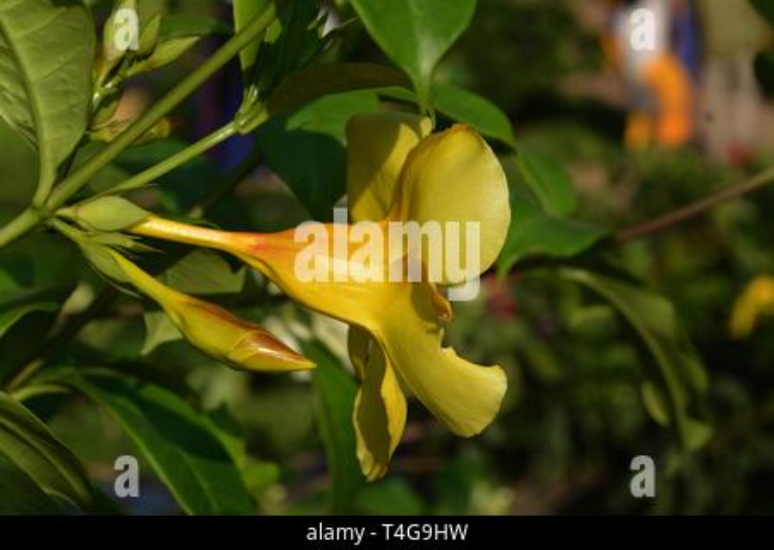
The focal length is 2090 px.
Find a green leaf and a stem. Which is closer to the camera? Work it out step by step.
Green leaf: at (171, 440), depth ≈ 58.4 cm
Stem: at (176, 160), depth ≈ 44.4 cm
Compare the depths: 44.4 < 58.4
Answer: stem
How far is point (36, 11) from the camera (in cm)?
44.9
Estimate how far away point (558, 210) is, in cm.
64.2
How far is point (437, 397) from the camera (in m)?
0.449
